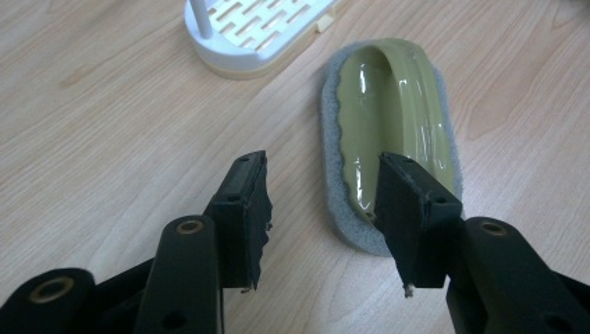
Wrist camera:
Question: I'd like to know which is nearer the camera: the green-handled scrub sponge @ (394,131) or the spot at pixel (103,81).
Answer: green-handled scrub sponge @ (394,131)

Question: So how far away from us is the spot at pixel (308,169) in this picture, in meters?
Answer: 0.192

Question: Which lies at a shorter distance from the camera: the spot at pixel (476,32) or the spot at pixel (529,220)?
Answer: spot at pixel (529,220)

Question: What's the camera depth reading for the spot at pixel (201,132), in meters?
Answer: 0.195

Question: Is the spot at pixel (224,35) nearer to the camera than the spot at pixel (356,223), or the other way round?
Answer: spot at pixel (356,223)

Question: How far would I have to move to get from the spot at pixel (103,81) to the green-handled scrub sponge @ (394,131) in a straight line, in meters?
Answer: 0.191

